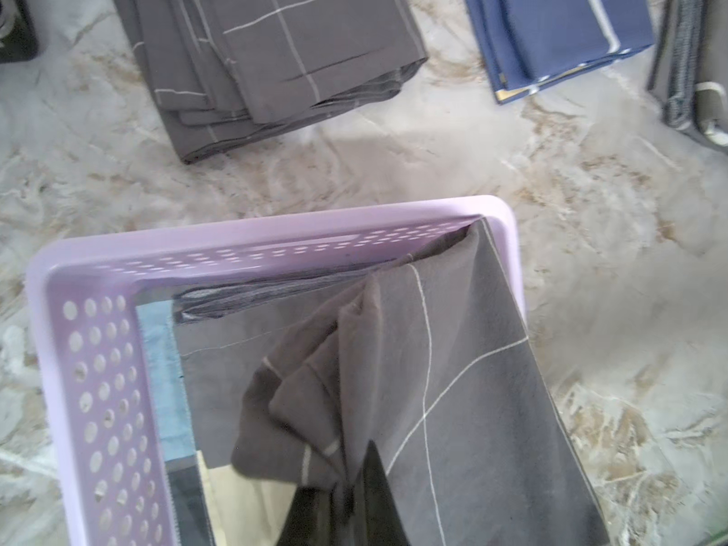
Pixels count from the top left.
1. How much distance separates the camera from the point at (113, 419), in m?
0.159
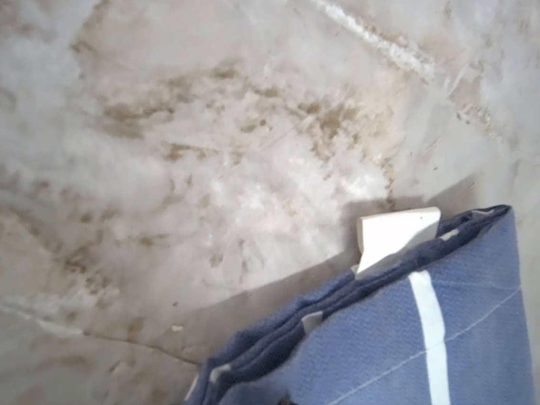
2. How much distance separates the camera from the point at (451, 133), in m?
0.141
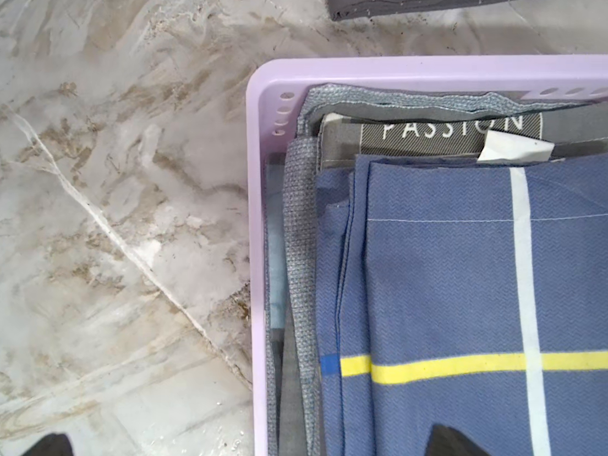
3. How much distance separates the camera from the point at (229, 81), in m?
0.271
